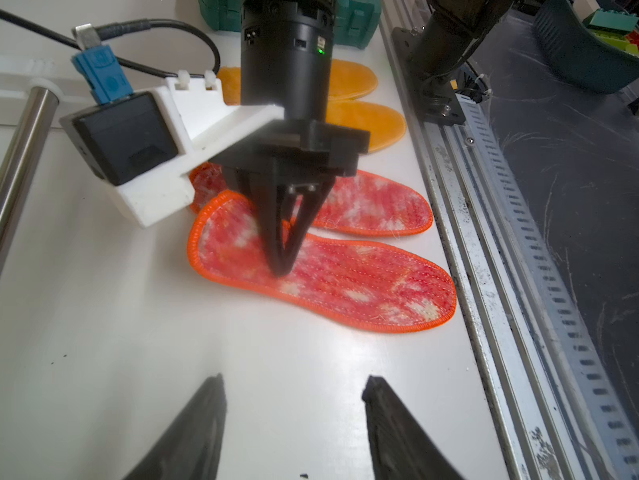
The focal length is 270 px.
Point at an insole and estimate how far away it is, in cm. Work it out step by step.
Position in the image: (365, 284)
Edges: (310, 309), (333, 240)
Size in pixels = sqrt((333 - 310)**2 + (309 - 240)**2) = 73 px
True size ~ 6.3 cm
Depth = focal length * true size / size in pixels = 270 * 6.3 / 73 = 23.3 cm
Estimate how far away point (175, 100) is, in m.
0.110
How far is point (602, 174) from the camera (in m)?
0.390
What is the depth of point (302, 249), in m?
0.229
